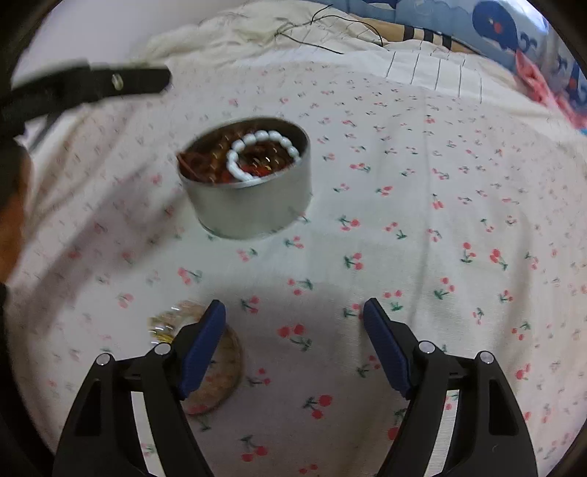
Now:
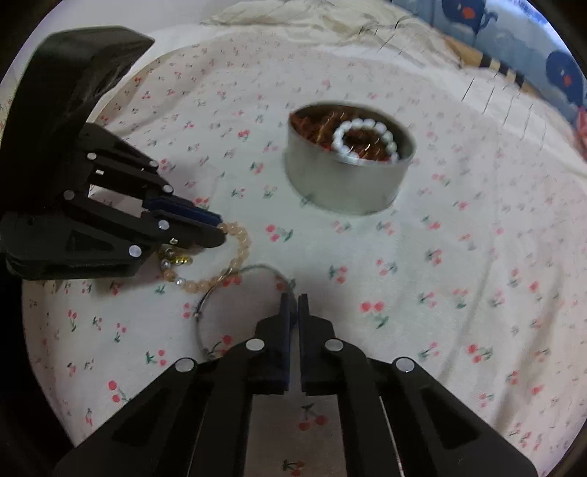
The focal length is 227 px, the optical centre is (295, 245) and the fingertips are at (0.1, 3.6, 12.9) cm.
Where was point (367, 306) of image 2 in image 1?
[286, 331]
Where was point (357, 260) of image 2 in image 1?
[267, 286]
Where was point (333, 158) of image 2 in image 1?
[221, 188]
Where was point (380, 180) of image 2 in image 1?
[280, 193]
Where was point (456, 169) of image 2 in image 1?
[377, 152]
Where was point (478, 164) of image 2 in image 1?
[405, 138]
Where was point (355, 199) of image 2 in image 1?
[258, 221]
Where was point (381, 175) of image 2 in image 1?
[280, 188]
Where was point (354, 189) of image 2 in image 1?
[255, 211]
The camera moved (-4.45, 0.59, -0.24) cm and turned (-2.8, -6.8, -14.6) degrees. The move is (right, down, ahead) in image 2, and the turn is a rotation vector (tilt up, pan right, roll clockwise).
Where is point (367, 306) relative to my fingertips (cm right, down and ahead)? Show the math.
Match in image 1: (286, 331)
Lens distortion: too large to triangulate
Estimated depth ≈ 12.3 cm
Right of the camera ≈ 4.2 cm
Down from the camera ≈ 3.5 cm
Offset = (right, down, depth) - fingertips = (4.2, 3.5, 12.3) - (0.1, 3.6, 12.9) = (4.1, -0.1, -0.6) cm
Between the fingers? maybe
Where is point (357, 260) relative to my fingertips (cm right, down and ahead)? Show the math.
Match in image 1: (267, 286)
Lens distortion: small
Without the rotation = (267, 286) rotated by (2.8, 6.8, 14.6) degrees = (286, 270)
Disparity in x = 286 - 357 = -71 px
Pixels from centre = 286 - 295 = -9 px
Depth = (focal length * move right - pixels from centre * move ahead) / disparity = (227 * (-4.45) - (-9) * (-0.24)) / (-71) = (-1010.15 - 2.16) / (-71) = -1012.31 / (-71) = 14.3 cm
Right of the camera ≈ 4.1 cm
Down from the camera ≈ 0.9 cm
Offset = (right, down, depth) - fingertips = (4.1, 0.9, 14.3) - (0.1, 3.6, 12.9) = (4.0, -2.7, 1.4) cm
Between the fingers? no
